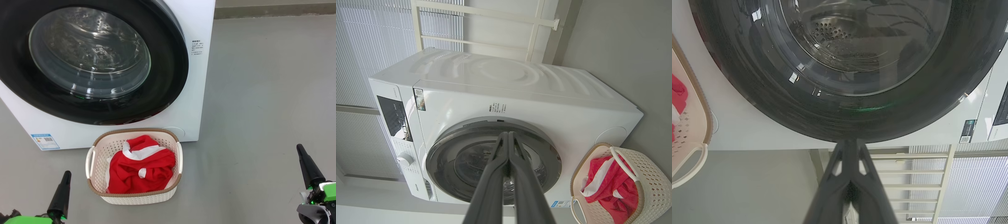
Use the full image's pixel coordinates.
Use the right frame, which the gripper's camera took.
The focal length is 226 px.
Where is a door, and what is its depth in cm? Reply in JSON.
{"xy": [970, 39], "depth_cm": 35.3}
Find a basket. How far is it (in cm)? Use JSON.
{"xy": [692, 94], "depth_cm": 45.7}
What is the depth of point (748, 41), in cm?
37.3
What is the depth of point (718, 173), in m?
0.715
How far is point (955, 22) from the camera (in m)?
0.354
